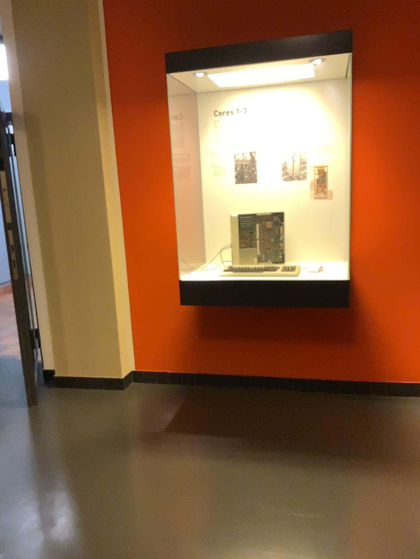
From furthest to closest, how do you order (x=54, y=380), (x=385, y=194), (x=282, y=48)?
(x=54, y=380) → (x=385, y=194) → (x=282, y=48)

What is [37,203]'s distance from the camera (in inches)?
132

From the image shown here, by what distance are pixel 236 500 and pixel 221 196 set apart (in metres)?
1.80

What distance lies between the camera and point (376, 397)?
2.99 m

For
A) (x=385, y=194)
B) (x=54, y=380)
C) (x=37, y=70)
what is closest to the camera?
(x=385, y=194)

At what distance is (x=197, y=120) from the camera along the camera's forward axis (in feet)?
9.86

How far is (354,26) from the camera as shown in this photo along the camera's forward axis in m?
2.70

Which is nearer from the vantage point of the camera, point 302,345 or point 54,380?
point 302,345

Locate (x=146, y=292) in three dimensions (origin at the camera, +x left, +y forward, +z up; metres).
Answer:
(0.45, 3.33, -0.14)

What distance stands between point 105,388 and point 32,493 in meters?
1.19

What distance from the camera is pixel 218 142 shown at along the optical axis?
2.99 metres

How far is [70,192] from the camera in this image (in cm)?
319

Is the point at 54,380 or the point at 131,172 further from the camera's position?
the point at 54,380

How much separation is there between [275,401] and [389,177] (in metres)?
1.57

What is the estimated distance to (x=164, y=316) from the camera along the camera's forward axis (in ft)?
11.0

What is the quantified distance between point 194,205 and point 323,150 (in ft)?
3.47

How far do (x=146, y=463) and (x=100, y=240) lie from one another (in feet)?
4.96

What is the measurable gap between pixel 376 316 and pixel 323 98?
138 centimetres

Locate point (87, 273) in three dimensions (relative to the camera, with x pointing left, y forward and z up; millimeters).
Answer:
(853, 3273, 3)

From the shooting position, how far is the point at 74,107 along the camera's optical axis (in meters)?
3.06

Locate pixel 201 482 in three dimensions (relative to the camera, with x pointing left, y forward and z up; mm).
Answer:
(37, 2229, -1001)

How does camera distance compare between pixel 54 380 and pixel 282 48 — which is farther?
pixel 54 380

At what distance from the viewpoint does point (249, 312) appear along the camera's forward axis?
10.4 ft
